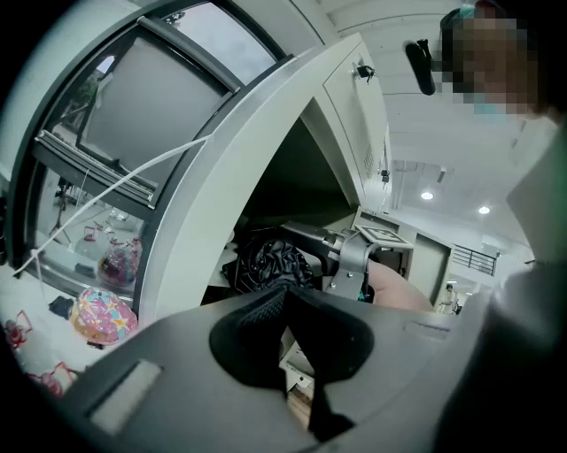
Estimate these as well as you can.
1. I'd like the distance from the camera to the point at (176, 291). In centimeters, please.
~6.3 centimeters.
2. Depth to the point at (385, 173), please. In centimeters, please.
~32.6 centimeters.
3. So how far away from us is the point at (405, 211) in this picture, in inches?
~175.6 inches.
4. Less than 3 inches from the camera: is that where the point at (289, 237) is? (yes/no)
No.
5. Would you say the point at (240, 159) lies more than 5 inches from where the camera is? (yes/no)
No.
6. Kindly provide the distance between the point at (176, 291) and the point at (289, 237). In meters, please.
~0.136 meters.
